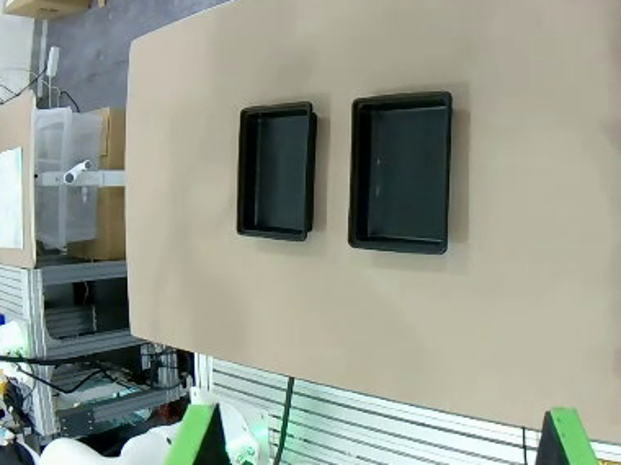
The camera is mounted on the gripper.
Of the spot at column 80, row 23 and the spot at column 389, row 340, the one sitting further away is the spot at column 80, row 23.
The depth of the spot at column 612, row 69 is 54.2 cm.
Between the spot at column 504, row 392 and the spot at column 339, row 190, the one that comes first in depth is the spot at column 504, row 392.
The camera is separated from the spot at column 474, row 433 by 80.9 cm.
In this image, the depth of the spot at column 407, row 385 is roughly 72.3 cm.
